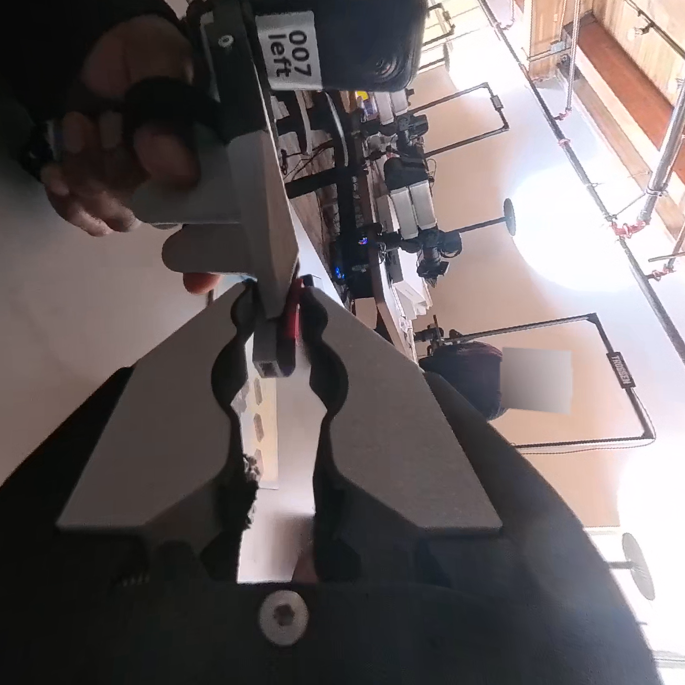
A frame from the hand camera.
<question>At what distance from the camera does pixel (269, 282) appear, in mm?</question>
<answer>The camera is 139 millimetres from pixel (269, 282).</answer>
<question>So how far away from us is pixel (140, 373) in this picture, in mm?</question>
<answer>88 millimetres, roughly.</answer>
<question>Find the difference in distance from the camera, pixel (280, 29) versus pixel (378, 360). (Unit: mm)</question>
<answer>The gap is 101 millimetres.</answer>
<question>Is pixel (535, 198) less than 2100 millimetres from the camera? True or false?</question>
<answer>False</answer>
<question>Tell me the distance from the viewpoint to pixel (408, 38). (Unit: mm)</question>
<answer>Depth: 202 millimetres.</answer>
<question>What's the distance from my viewpoint to pixel (402, 255), in mm?</question>
<answer>Looks like 1729 millimetres.</answer>
<question>How far off is pixel (280, 29) from pixel (269, 282), in mm?</question>
<answer>~150 millimetres</answer>
